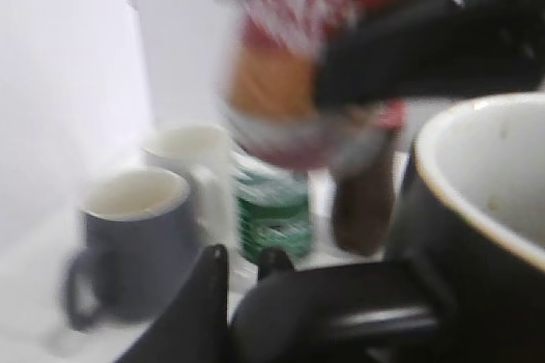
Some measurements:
Does the cup come before or after the image centre in a right-to-left scan?
After
Would the claim 'the bottle at (273, 194) sits to the left of the cup from the camera's view' be a mistake?
Yes
Which way would a fan aimed from the bottle at (273, 194) at the handle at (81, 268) push the air, right or left as seen by the camera?
Left
Of the two upright gridlines in a rule-of-thirds overlay, which one, left or right, is closer to the handle?
Left
